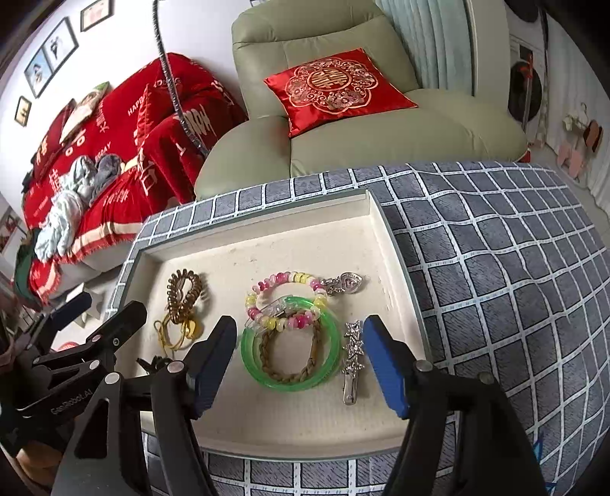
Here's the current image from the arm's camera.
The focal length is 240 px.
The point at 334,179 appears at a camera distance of 28.0 cm.
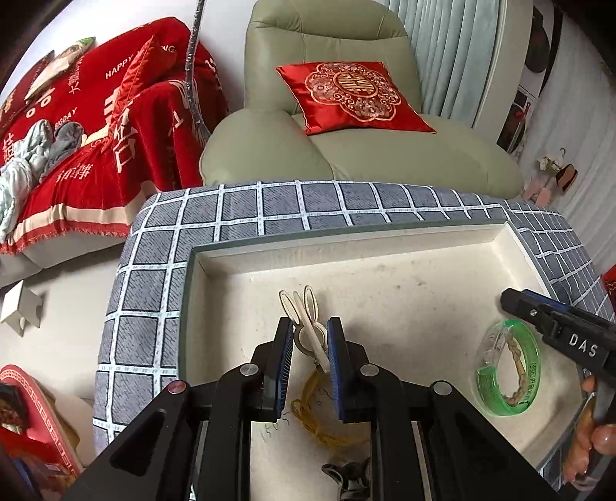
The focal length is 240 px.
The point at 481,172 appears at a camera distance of 50.4 cm.
